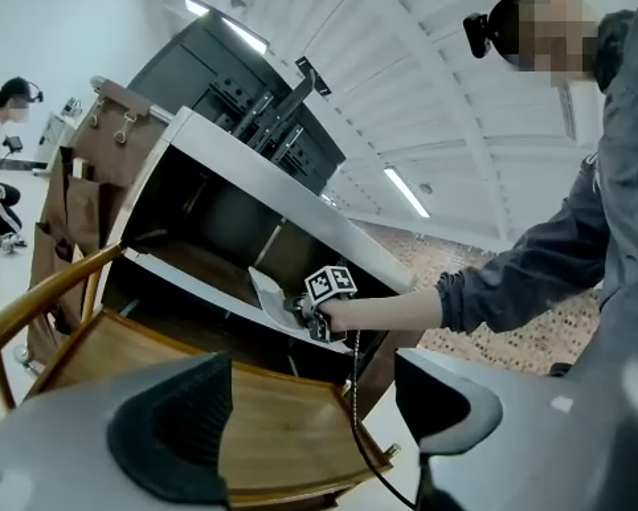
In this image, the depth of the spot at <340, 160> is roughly 1.4 metres.
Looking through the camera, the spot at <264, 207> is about 0.8 metres away.
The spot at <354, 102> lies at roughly 2.6 metres from the camera.
